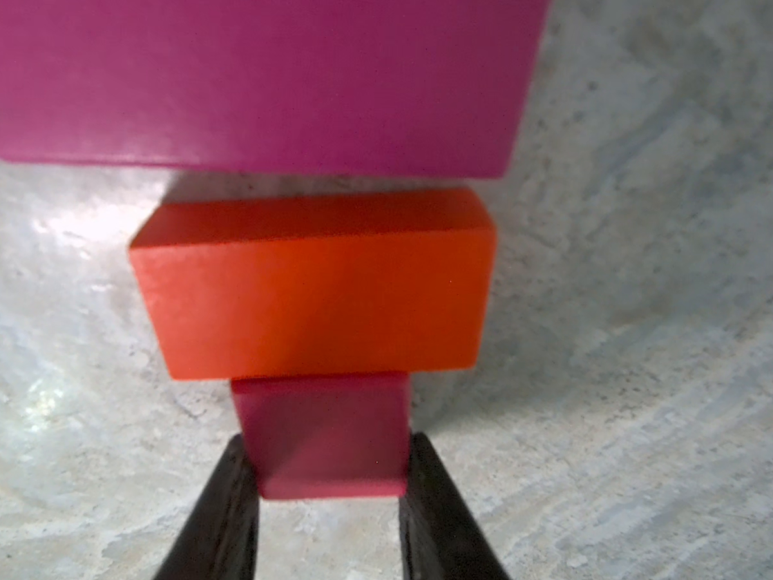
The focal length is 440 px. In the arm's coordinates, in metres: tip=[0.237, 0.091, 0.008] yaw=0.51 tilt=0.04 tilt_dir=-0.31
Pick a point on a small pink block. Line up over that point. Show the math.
Small pink block: at (321, 423)
Going straight down, the gripper lands at: (325, 491)
Offset right in the picture ≈ -0.002 m
Offset up in the picture ≈ 0.025 m
Picture right, in the arm's axes = (cos(yaw), sin(yaw)) = (cos(0.51), sin(0.51)) = (0.873, 0.488)
Picture up, in the arm's axes = (-sin(yaw), cos(yaw)) = (-0.488, 0.873)
Move = offset right × picture right + offset up × picture up = -0.002 × (0.873, 0.488) + 0.025 × (-0.488, 0.873) = (-0.014, 0.021) m
Target = tip + move = (0.237, 0.091) + (-0.014, 0.021) = (0.223, 0.112) m
Length of the move = √((-0.014)² + 0.021²) = 0.025 m
Already lined up (within 0.02 m)? 0.025 ≥ 0.02, so no
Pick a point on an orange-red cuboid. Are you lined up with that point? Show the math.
Orange-red cuboid: at (316, 295)
Going straight down, the gripper lands at: (325, 491)
Offset right in the picture ≈ -0.002 m
Offset up in the picture ≈ 0.052 m
Picture right, in the arm's axes = (cos(yaw), sin(yaw)) = (cos(0.51), sin(0.51)) = (0.873, 0.488)
Picture up, in the arm's axes = (-sin(yaw), cos(yaw)) = (-0.488, 0.873)
Move = offset right × picture right + offset up × picture up = -0.002 × (0.873, 0.488) + 0.052 × (-0.488, 0.873) = (-0.027, 0.044) m
Target = tip + move = (0.237, 0.091) + (-0.027, 0.044) = (0.210, 0.135) m
Length of the move = √((-0.027)² + 0.044²) = 0.052 m
Lined up (within 0.02 m)? 0.052 ≥ 0.02, so no
